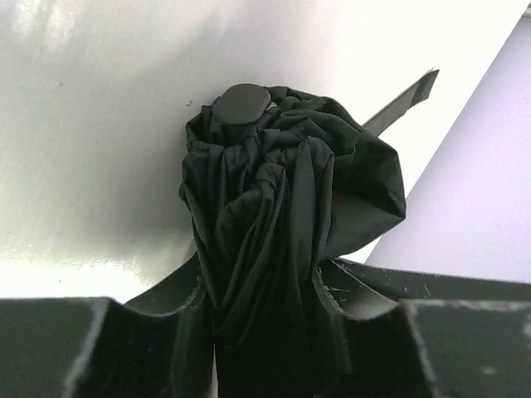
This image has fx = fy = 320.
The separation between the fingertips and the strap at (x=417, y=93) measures 24.5 cm.
